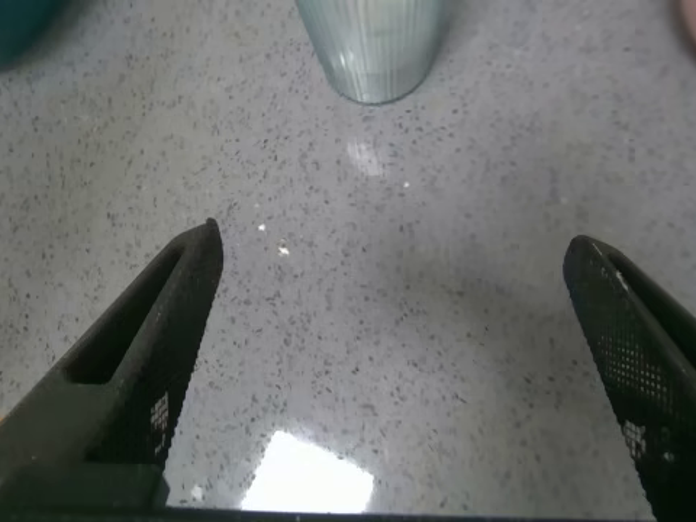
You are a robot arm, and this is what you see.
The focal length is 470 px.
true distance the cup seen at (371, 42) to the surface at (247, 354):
183 mm
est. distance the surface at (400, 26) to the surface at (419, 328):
157 mm
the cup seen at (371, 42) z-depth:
230 mm
